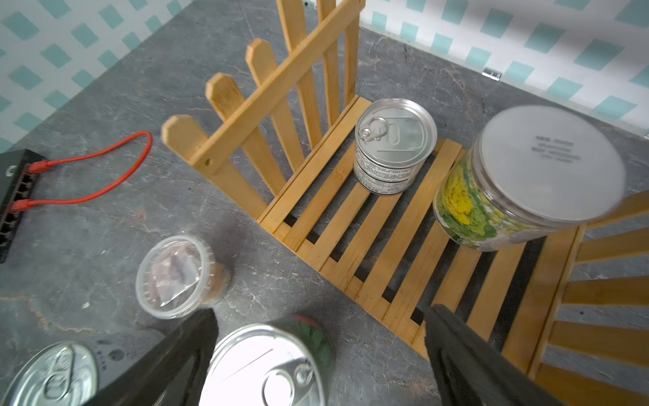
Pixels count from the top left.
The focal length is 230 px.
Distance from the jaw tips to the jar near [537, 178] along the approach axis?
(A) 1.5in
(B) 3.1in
(B)
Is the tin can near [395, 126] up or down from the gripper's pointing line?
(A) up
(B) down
(A)
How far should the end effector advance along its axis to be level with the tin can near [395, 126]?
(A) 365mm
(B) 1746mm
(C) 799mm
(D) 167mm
(D)
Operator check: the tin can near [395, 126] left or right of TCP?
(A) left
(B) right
(B)
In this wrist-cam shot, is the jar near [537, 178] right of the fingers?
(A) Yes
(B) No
(A)
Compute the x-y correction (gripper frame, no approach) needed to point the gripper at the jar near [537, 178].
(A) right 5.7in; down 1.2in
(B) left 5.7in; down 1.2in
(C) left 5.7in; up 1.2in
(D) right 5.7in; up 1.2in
(D)
